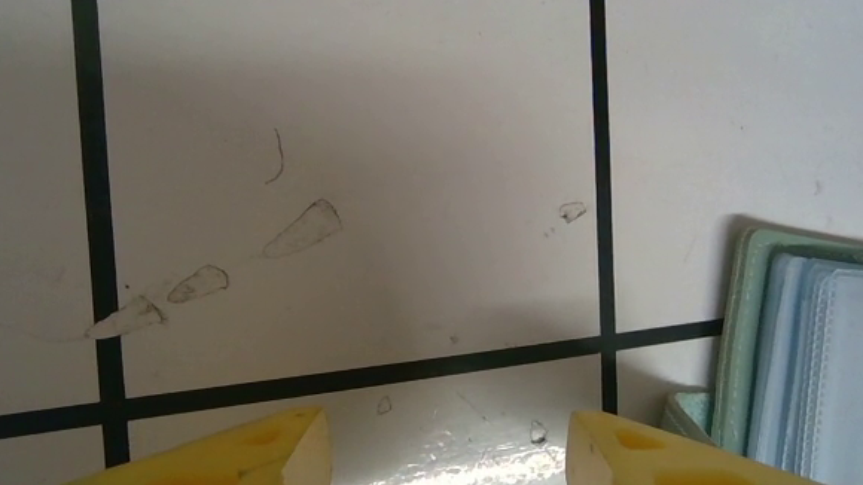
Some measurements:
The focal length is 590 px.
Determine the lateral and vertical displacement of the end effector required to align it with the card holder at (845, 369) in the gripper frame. Right: 3.8 inches, down: 0.9 inches.
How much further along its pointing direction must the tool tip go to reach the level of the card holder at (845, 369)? 1.7 inches.
